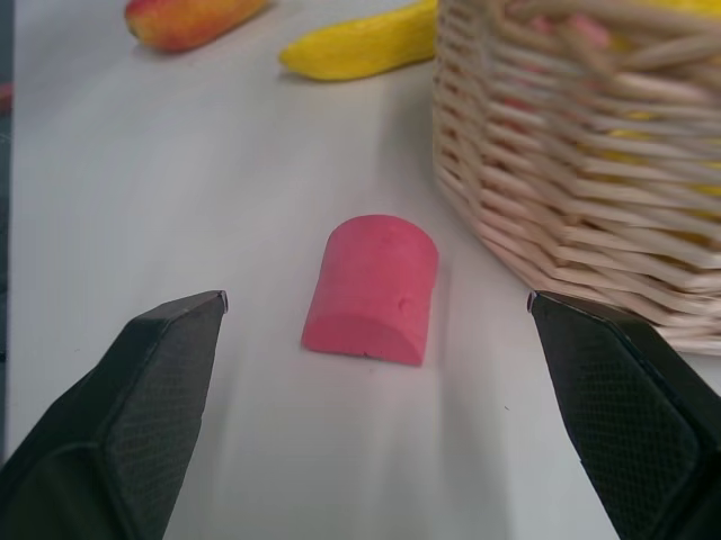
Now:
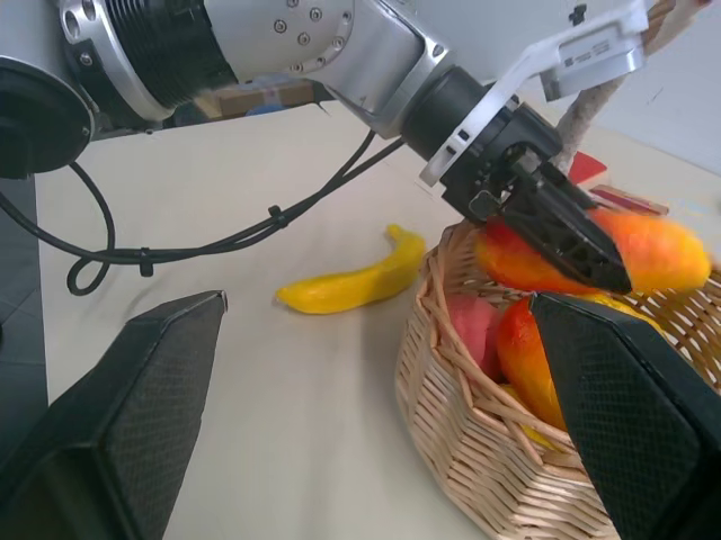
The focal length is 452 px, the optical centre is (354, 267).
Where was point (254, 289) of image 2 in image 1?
[260, 64]
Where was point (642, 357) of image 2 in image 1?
on the gripper
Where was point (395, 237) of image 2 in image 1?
out of view
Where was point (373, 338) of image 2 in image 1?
[407, 101]
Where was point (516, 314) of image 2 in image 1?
out of view
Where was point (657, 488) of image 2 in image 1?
on the gripper
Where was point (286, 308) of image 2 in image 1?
[298, 79]
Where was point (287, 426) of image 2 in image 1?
[291, 195]
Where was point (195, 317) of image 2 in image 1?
on the gripper
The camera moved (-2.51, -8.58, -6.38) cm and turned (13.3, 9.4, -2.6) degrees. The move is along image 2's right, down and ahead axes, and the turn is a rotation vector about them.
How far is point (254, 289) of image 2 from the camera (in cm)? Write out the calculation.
Match in image 1: (260, 64)
Lens distortion: small
Corrected for the turn = (260, 64) rotated by (-13.3, -9.4, 2.6) degrees = (196, 169)
Shift in y = 169 - 289 = -120 px
Pixels from centre = 169 - 267 = -98 px
Depth = (focal length * move down - pixels from centre * move ahead) / shift = (452 * (-8.58) - (-98) * (-6.38)) / (-120) = (-3878.16 - 625.24) / (-120) = -4503.4 / (-120) = 37.5 cm
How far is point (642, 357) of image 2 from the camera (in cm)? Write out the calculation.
Match in image 1: it moves with the camera, so can't triangulate
Estimated depth ~ 6.7 cm
